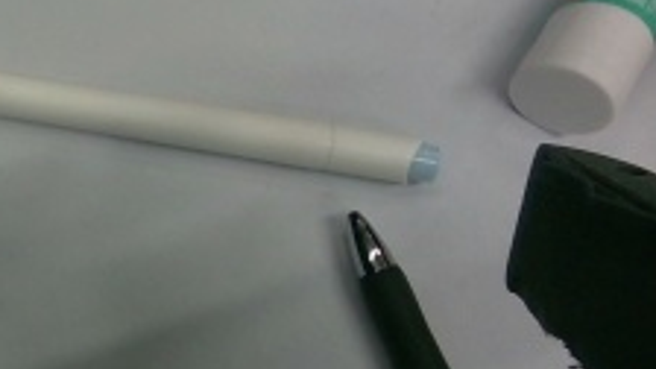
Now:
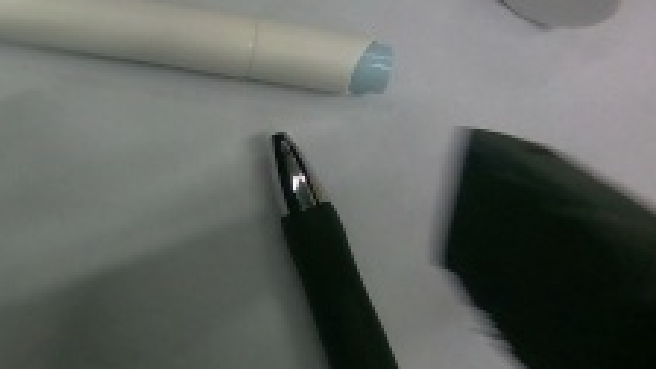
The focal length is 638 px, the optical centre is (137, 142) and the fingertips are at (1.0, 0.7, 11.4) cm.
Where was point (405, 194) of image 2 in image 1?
[456, 263]
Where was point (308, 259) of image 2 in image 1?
[385, 310]
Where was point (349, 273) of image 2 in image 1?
[419, 323]
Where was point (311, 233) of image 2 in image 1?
[385, 288]
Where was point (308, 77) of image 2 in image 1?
[375, 170]
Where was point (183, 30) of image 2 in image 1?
[276, 132]
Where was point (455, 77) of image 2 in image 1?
[489, 172]
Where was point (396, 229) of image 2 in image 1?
[451, 292]
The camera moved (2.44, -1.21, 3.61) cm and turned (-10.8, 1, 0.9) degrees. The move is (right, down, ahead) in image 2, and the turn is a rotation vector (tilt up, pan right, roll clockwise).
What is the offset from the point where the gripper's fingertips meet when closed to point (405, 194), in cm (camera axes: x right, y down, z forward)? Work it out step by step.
Same point in image 1: (456, 263)
Lens distortion: small
With the camera's turn undone = (456, 263) rotated by (10.8, -1, -0.9) degrees = (438, 136)
Shift in y = 136 - 194 = -58 px
Pixels from centre = 136 - 142 = -6 px
Depth = (focal length * move down - pixels from centre * move ahead) / shift = (638 * (-1.21) - (-6) * 3.61) / (-58) = (-771.98 - (-21.66)) / (-58) = -750.32 / (-58) = 12.9 cm
Right of the camera = (x - centre x) * depth / focal length = (405 - 137) * 12.9 / 638 = 5.4 cm
Down from the camera = (y - centre y) * depth / focal length = (194 - 142) * 12.9 / 638 = 1.1 cm
Offset = (right, down, depth) - fingertips = (5.4, 1.1, 12.9) - (1.0, 0.7, 11.4) = (4.4, 0.4, 1.5) cm
Would the fingertips close on that exact spot? maybe
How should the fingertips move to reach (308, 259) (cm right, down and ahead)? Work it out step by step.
Same point in image 1: (385, 310)
Lens distortion: small
With the camera's turn undone = (385, 310) rotated by (10.8, -1, -0.9) degrees = (367, 182)
Shift in y = 182 - 259 = -77 px
Pixels from centre = 182 - 142 = 40 px
Depth = (focal length * move down - pixels from centre * move ahead) / shift = (638 * (-1.21) - 40 * 3.61) / (-77) = (-771.98 - 144.4) / (-77) = -916.38 / (-77) = 11.9 cm
Right of the camera = (x - centre x) * depth / focal length = (308 - 137) * 11.9 / 638 = 3.2 cm
Down from the camera = (y - centre y) * depth / focal length = (259 - 142) * 11.9 / 638 = 2.2 cm
Offset = (right, down, depth) - fingertips = (3.2, 2.2, 11.9) - (1.0, 0.7, 11.4) = (2.2, 1.5, 0.5) cm
Would the fingertips close on that exact spot? maybe
